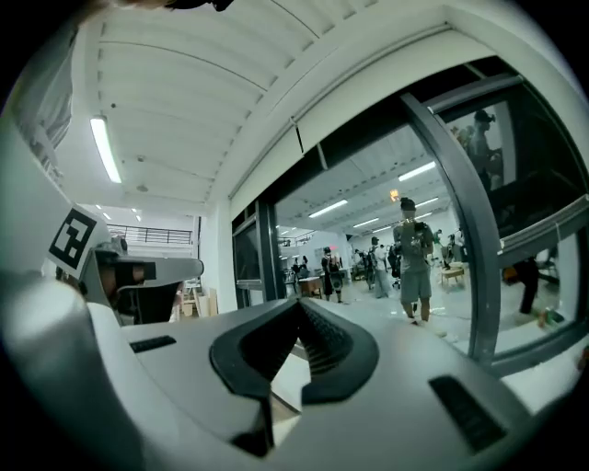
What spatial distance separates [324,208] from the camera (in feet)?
11.295

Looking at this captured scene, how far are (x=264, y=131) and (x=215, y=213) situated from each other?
64.12 inches

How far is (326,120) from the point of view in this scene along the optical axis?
0.864 meters

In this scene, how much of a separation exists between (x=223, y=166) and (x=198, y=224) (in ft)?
20.111

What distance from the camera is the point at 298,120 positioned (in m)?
1.091

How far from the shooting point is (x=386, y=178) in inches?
106.04

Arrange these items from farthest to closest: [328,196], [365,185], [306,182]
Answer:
[328,196] > [365,185] > [306,182]

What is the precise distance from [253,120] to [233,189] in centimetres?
118.6

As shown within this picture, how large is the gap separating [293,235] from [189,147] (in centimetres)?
404.4

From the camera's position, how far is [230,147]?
1.619 meters

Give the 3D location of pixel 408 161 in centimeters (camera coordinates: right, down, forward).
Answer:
(225.6, -147.7, 226.6)

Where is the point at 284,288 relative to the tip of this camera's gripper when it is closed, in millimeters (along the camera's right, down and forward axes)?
(-159, 579, 1385)

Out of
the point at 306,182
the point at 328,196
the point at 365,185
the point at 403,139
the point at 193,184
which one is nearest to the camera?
the point at 306,182

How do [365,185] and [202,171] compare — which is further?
[365,185]

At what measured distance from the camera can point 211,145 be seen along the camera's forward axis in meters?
1.495

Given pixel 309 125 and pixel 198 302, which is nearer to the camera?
pixel 309 125

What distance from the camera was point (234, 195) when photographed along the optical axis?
214.8cm

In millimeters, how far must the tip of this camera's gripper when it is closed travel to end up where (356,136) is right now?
1335

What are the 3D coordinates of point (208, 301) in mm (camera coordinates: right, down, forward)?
(-1917, 1453, 2436)

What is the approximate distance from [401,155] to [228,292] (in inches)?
152.58

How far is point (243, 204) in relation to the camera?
1801 millimetres

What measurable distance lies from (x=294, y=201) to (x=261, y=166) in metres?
2.017

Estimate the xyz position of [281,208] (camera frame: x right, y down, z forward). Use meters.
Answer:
(-0.510, -0.663, 3.778)

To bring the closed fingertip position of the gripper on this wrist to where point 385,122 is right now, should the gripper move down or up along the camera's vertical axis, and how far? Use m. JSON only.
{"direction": "up", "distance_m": 0.906}

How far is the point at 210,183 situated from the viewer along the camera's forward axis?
2.232 m

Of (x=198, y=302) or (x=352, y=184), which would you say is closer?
(x=198, y=302)

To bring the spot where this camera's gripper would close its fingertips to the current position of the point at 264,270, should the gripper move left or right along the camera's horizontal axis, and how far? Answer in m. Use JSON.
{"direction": "left", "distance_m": 0.359}
